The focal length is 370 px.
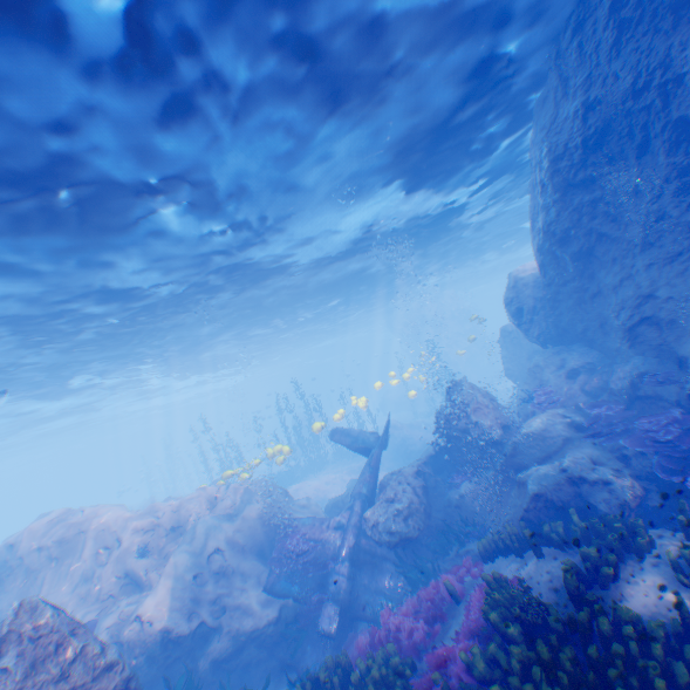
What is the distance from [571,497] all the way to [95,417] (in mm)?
52353

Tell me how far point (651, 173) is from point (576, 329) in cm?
590

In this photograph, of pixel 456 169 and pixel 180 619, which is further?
pixel 456 169

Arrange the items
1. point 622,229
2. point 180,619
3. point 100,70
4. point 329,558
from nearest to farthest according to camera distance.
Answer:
point 100,70 < point 622,229 < point 180,619 < point 329,558

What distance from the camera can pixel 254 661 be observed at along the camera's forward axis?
11.5 metres

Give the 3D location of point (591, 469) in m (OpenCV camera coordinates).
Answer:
(5.97, 3.01, 9.07)

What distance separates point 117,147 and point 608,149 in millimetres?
11767

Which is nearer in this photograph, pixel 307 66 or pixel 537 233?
pixel 307 66

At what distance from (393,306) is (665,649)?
4026cm

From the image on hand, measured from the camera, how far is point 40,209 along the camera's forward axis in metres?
8.74

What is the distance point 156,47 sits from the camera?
20.0ft

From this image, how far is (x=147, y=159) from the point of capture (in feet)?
27.6

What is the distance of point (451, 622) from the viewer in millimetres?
8188

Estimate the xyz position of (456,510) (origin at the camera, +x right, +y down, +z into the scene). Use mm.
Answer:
(3688, 5451, 12406)

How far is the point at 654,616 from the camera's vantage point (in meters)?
5.75

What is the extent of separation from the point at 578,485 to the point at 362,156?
10.7 meters

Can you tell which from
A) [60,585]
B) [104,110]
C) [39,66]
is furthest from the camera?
[60,585]

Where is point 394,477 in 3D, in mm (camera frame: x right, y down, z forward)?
(1881, 5019, 14270)

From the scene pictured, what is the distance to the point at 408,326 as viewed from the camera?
155ft

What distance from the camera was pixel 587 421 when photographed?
35.9ft

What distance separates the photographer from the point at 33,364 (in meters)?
19.2

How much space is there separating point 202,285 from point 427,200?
10.7 meters

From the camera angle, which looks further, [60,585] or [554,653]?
[60,585]
